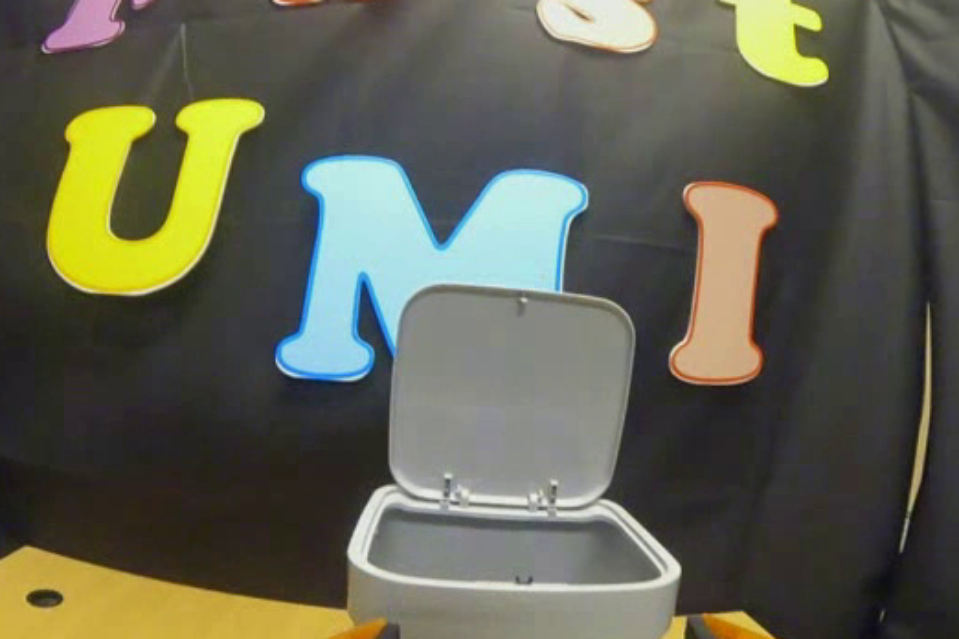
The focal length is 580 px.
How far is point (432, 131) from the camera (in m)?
0.649
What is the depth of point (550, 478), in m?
0.489
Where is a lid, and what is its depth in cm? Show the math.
Position in the image: (513, 355)
Edges: (393, 388), (625, 406)
Size in the image = √((625 − 393)² + (406 − 388)²) = 233 px
Physical size ≈ 19.1 cm
Distance = focal length × physical size / size in the image = 580 × 19.1 / 233 = 47.5 cm
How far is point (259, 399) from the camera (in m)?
0.627
